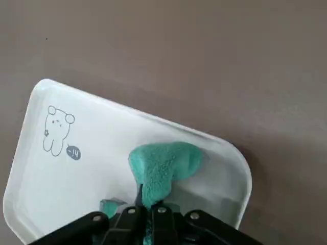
From the lens, the green cloth located at <163, 166> is about 0.141 meters away.
The camera is separated from the spot at pixel <287, 10> by 0.155 meters.
Looking through the camera, the spot at pixel <82, 92> is about 0.252 meters away.
The green cloth located at <163, 166> and the spot at pixel <287, 10> sit about 0.154 meters from each other.
The distance from the camera to the spot at pixel <73, 125> is 0.255 meters.
